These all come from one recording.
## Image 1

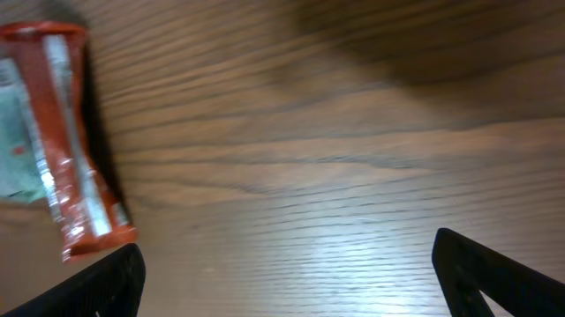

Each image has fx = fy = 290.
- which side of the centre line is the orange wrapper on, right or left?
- left
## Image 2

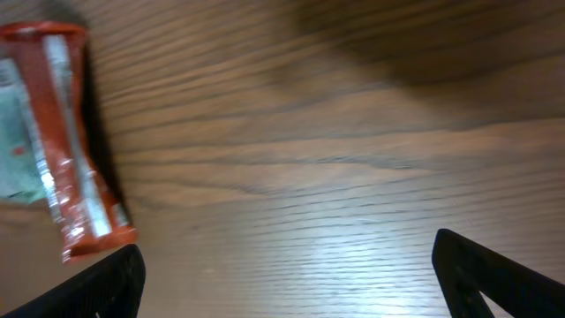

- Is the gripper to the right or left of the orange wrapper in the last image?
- right
